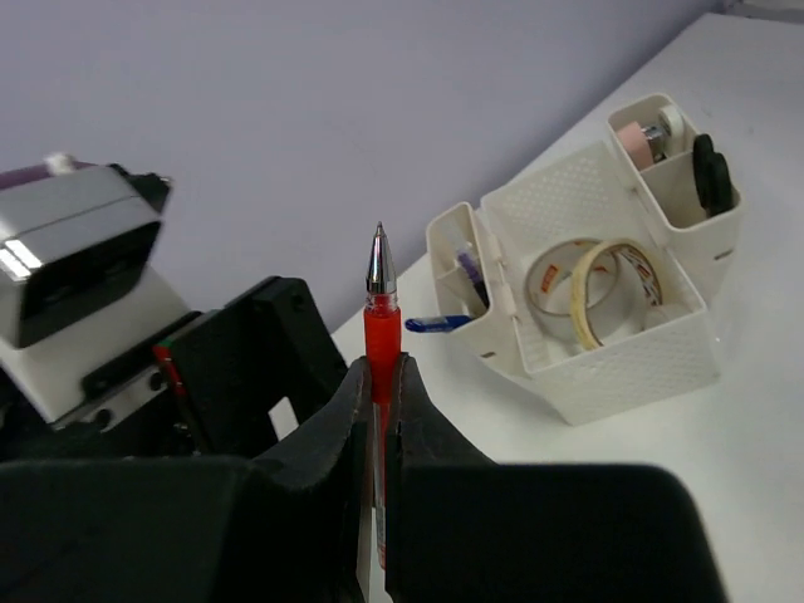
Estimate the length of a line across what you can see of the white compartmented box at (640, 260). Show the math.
True size ≈ 19.7 cm
Edges: (478, 356), (741, 201)
Size in the image = sqrt((741 - 478)^2 + (356 - 201)^2) = 305 px
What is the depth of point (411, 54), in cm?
51.1
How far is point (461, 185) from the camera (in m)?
0.62
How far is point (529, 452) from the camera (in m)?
0.41
